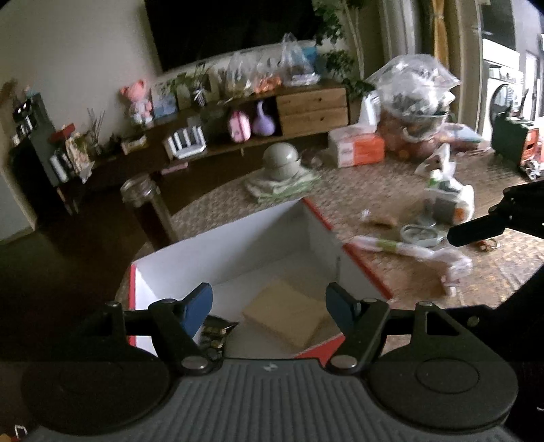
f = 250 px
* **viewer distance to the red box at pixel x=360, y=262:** 27 centimetres.
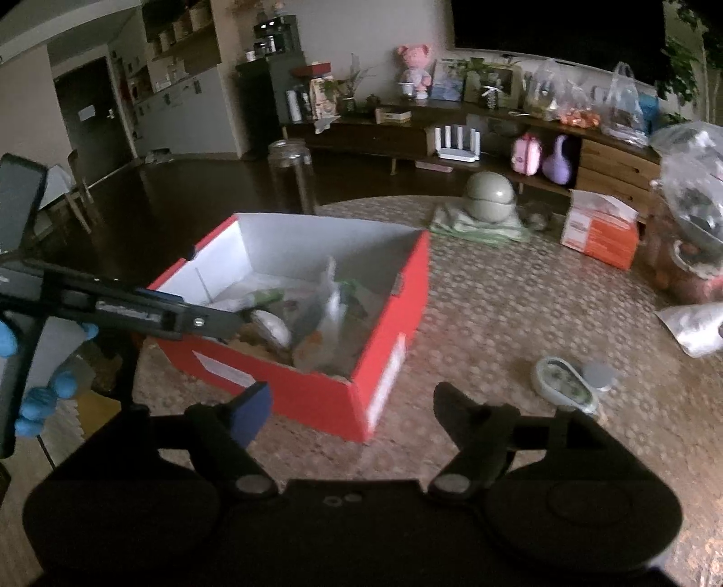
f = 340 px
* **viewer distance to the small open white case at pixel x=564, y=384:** 29 centimetres.
